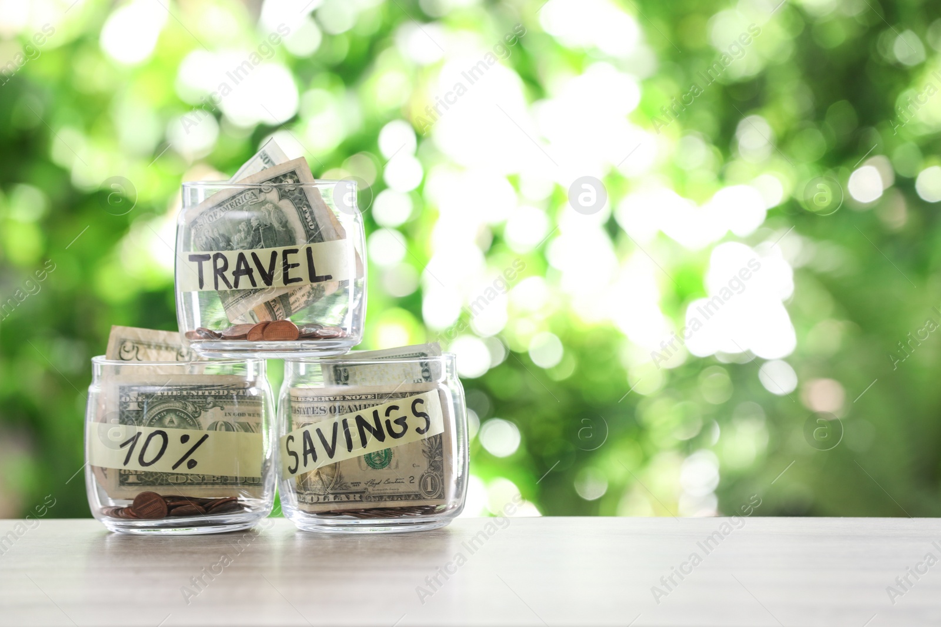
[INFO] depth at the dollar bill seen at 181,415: 70.4 centimetres.
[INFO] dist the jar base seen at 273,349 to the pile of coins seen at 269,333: 1.0 centimetres.
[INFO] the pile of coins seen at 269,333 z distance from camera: 69.9 centimetres.
